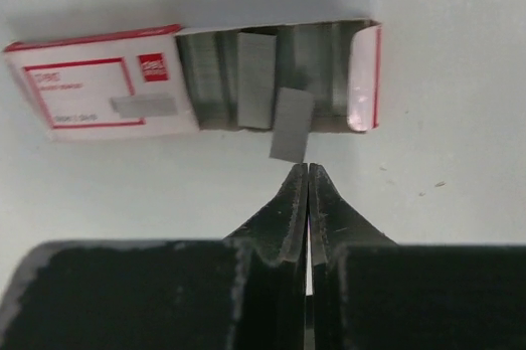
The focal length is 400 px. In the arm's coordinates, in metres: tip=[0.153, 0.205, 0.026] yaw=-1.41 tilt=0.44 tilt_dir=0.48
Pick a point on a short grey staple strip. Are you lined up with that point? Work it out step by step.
Short grey staple strip: pixel (295, 104)
Where the gripper would land: (315, 153)
Error right in the picture ≈ -0.005 m
Error up in the picture ≈ 0.027 m
Picture right, in the arm's axes = (cos(yaw), sin(yaw)) = (cos(-1.41), sin(-1.41)) = (0.160, -0.987)
Picture up, in the arm's axes = (-sin(yaw), cos(yaw)) = (0.987, 0.160)
Move = error right * picture right + error up * picture up = -0.005 * (0.160, -0.987) + 0.027 * (0.987, 0.160) = (0.026, 0.009) m
New position = tip + move = (0.153, 0.205) + (0.026, 0.009) = (0.179, 0.214) m
Length of the move = sqrt(0.026^2 + 0.009^2) = 0.028 m
Lined up (within 0.02 m)? 0.028 >= 0.02, so no
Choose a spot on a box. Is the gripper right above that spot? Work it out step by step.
Box: pixel (163, 80)
Where the gripper would land: (315, 153)
Error right in the picture ≈ -0.053 m
Error up in the picture ≈ 0.035 m
Picture right, in the arm's axes = (cos(yaw), sin(yaw)) = (cos(-1.41), sin(-1.41)) = (0.160, -0.987)
Picture up, in the arm's axes = (-sin(yaw), cos(yaw)) = (0.987, 0.160)
Move = error right * picture right + error up * picture up = -0.053 * (0.160, -0.987) + 0.035 * (0.987, 0.160) = (0.026, 0.058) m
New position = tip + move = (0.153, 0.205) + (0.026, 0.058) = (0.179, 0.263) m
Length of the move = sqrt(0.026^2 + 0.058^2) = 0.064 m
Lined up (within 0.02 m)? 0.064 >= 0.02, so no
